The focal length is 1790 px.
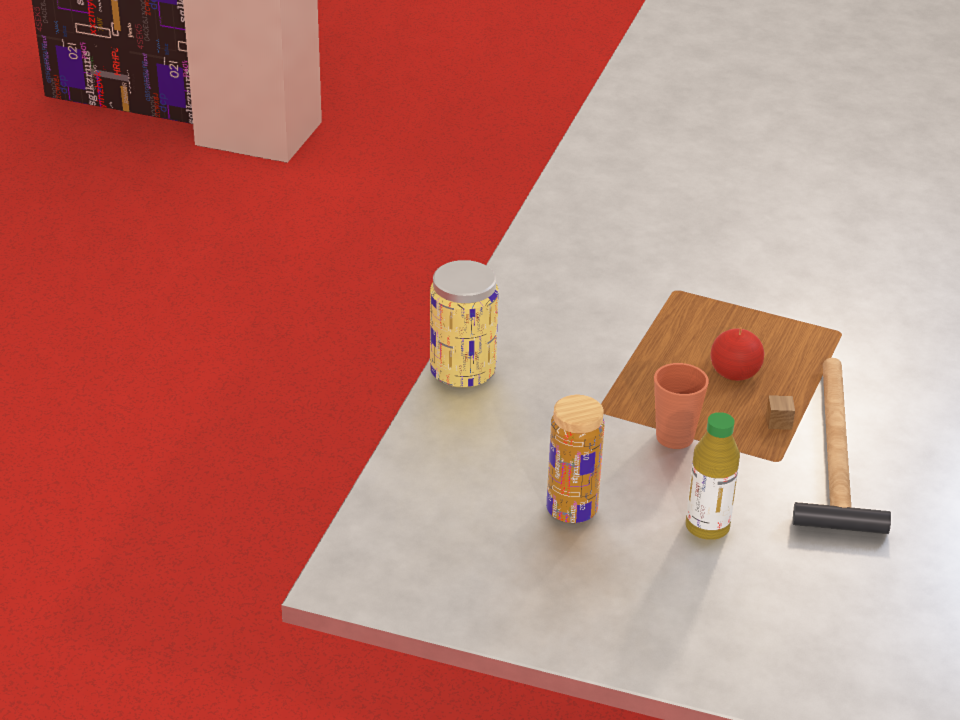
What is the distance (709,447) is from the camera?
2.002 meters

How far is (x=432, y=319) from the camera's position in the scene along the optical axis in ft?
7.394

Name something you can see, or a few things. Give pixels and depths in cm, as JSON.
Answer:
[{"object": "cup", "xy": [678, 403], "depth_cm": 214.8}, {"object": "jar", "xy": [575, 458], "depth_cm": 202.0}]

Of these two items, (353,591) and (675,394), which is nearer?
(353,591)

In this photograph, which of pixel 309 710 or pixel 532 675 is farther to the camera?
pixel 309 710

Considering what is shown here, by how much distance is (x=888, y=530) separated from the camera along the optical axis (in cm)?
206.8

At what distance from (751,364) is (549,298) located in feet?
1.056

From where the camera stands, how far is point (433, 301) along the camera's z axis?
2.234 meters

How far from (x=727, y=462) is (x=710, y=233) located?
67.4 centimetres

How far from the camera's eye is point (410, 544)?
205.0cm

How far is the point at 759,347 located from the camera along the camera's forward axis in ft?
7.505

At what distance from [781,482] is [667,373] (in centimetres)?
19.1

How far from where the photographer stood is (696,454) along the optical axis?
6.620ft

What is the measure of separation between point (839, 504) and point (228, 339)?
70.34 inches

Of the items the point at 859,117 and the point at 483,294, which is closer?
the point at 483,294

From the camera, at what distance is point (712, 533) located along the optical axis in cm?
206.2

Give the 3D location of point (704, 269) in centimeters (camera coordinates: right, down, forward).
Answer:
(31.8, -12.8, 252.8)

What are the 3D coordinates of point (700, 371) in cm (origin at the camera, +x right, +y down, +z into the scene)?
(26.9, 1.4, 217.9)
